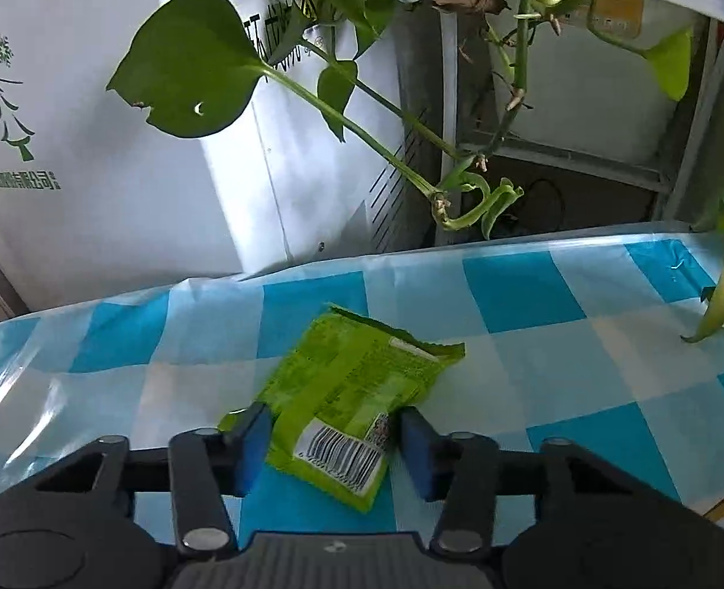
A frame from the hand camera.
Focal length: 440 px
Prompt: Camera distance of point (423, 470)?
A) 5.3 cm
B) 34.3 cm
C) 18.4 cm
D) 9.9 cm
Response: D

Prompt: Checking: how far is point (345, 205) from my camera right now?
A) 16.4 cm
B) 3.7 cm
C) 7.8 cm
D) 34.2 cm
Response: D

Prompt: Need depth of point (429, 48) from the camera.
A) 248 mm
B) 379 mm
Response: B

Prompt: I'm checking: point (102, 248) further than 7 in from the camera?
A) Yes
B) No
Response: A

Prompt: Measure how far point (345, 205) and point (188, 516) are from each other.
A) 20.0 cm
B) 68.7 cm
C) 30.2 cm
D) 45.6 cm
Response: C

